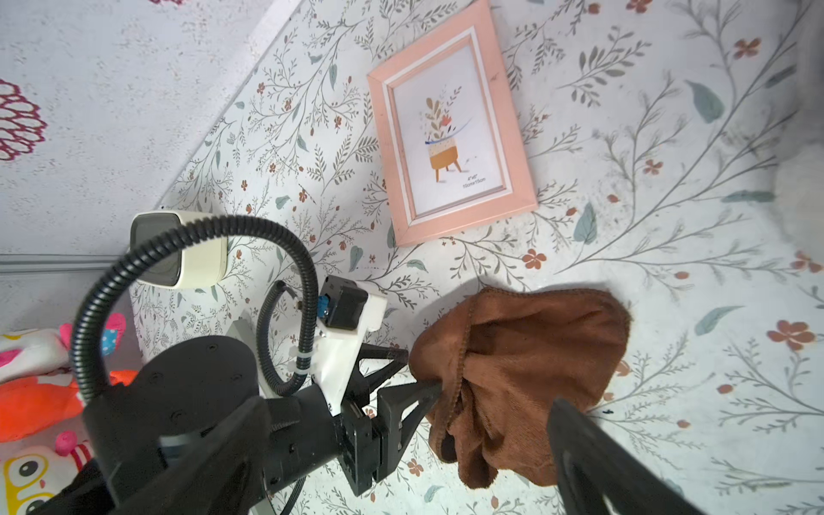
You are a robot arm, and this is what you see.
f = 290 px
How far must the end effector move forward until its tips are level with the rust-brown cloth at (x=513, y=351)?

12.5 cm or so.

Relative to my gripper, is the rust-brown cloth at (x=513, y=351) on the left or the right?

Right.

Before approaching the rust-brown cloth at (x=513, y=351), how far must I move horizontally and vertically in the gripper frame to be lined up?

Go 9.0 cm to the right and 9.4 cm down.

